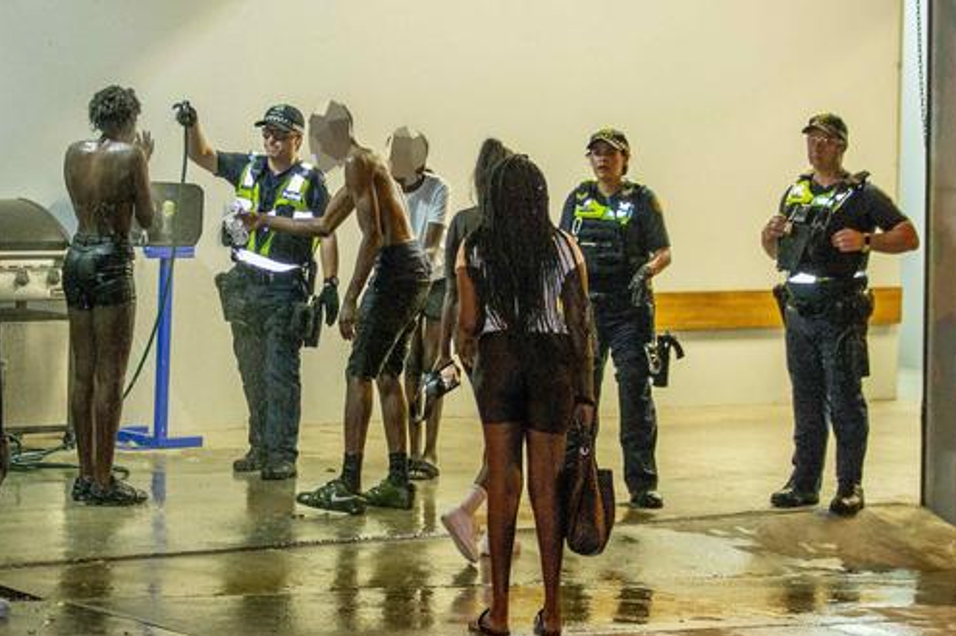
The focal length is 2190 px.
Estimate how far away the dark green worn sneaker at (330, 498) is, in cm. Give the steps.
Edges: (295, 496), (366, 506)
Actual size parallel to the image plane ≈ 38.1 cm
Apparent size = √((366 − 295)² + (506 − 496)²) = 72 px
Distance = focal length × actual size / apparent size = 2190 × 38.1 / 72 = 1158.9 cm
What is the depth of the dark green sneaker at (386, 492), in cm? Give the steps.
Edges: (363, 493), (414, 495)
Actual size parallel to the image plane ≈ 27.8 cm
Apparent size = √((414 − 363)² + (495 − 493)²) = 51 px
Distance = focal length × actual size / apparent size = 2190 × 27.8 / 51 = 1193.8 cm
